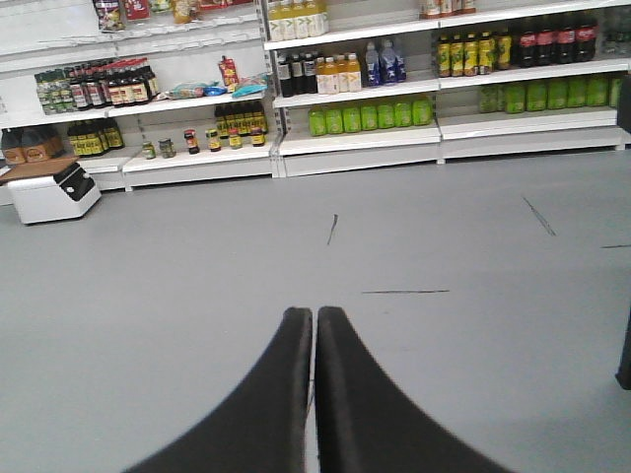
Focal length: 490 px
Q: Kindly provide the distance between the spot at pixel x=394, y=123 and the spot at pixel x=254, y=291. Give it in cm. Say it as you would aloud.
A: one hundred fifty centimetres
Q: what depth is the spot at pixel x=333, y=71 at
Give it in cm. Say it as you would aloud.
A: two hundred sixty-five centimetres
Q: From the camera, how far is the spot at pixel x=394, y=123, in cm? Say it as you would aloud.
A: two hundred eighty-six centimetres
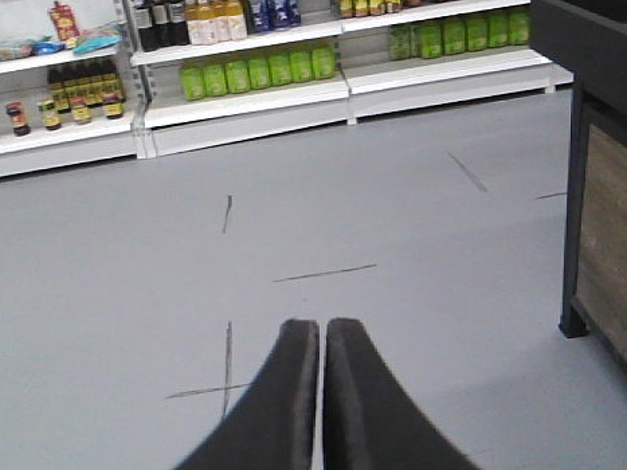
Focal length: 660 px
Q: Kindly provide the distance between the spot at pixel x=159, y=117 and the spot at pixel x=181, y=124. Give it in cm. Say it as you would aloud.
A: twelve centimetres
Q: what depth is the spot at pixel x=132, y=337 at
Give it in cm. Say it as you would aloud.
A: one hundred seventy-seven centimetres
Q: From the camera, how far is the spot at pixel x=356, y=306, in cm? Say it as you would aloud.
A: one hundred seventy-five centimetres
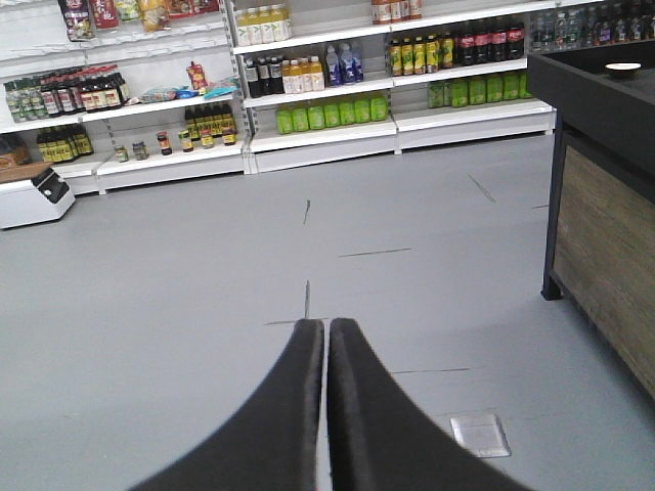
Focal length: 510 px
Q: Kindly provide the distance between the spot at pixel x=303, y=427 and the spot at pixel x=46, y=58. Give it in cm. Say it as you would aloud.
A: three hundred eighty centimetres
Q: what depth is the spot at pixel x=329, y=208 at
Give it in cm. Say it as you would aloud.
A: two hundred fifty-four centimetres
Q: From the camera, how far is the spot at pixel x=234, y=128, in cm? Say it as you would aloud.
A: three hundred thirty-two centimetres
